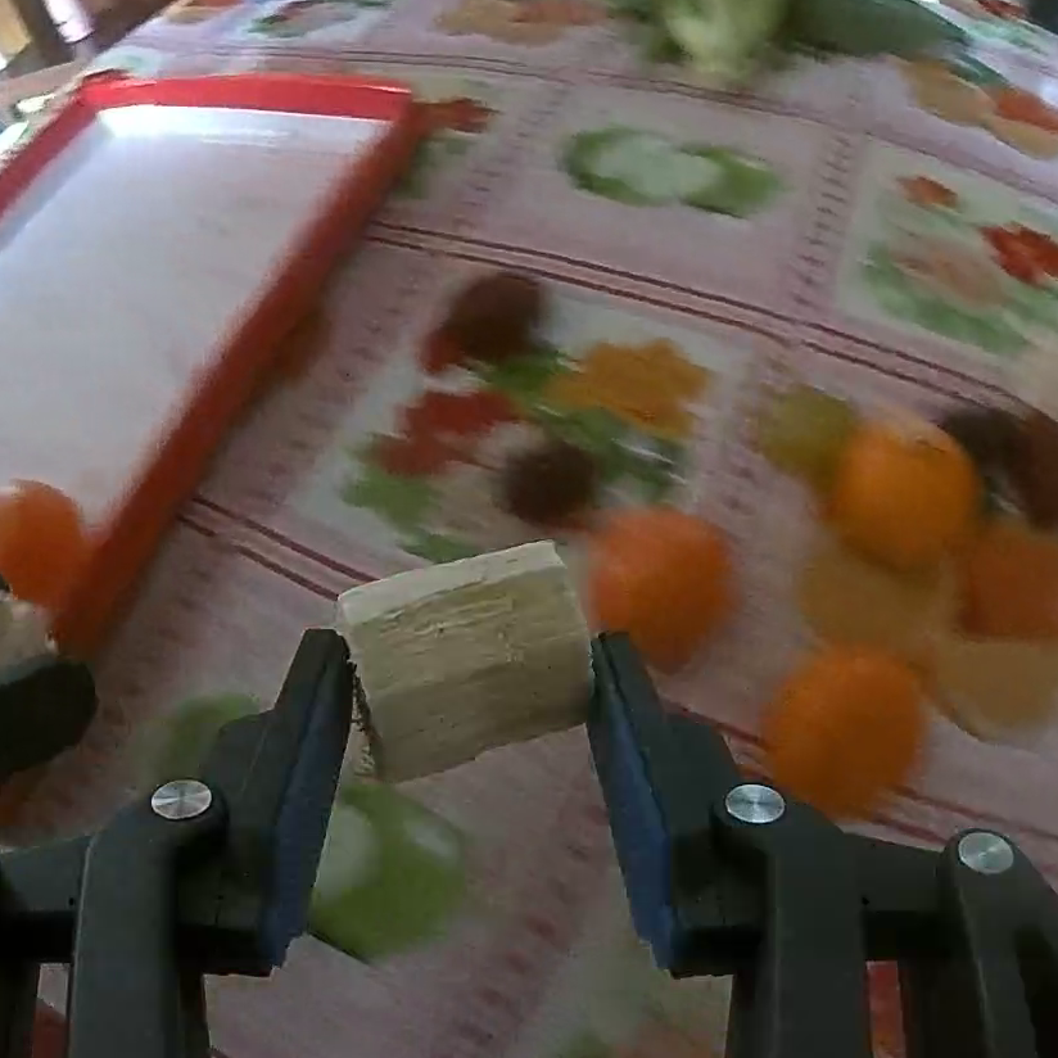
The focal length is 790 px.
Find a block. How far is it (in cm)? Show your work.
Pixel: (466, 667)
Edges: (361, 689), (587, 629)
Size in pixels = √((587 - 361)² + (689 - 629)²) = 234 px
True size ≈ 3.4 cm
Distance = focal length × true size / size in pixels = 790 × 3.4 / 234 = 11.5 cm
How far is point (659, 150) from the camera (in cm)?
27.9
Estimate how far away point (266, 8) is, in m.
0.436
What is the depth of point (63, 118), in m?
0.343
